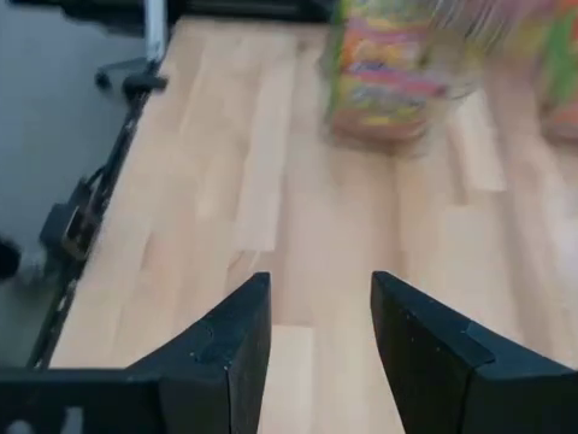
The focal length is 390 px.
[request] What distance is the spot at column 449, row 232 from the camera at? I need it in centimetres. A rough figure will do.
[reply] Close to 44cm.
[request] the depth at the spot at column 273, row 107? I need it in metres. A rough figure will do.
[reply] Roughly 0.53m from the viewpoint.
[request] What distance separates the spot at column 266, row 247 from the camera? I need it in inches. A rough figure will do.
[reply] 17in or so.
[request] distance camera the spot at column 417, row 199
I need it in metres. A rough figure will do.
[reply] Depth: 0.46m.
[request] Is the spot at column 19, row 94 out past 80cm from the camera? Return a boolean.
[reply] True
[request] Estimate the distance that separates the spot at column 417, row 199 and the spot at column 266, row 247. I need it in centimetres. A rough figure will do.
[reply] approx 19cm
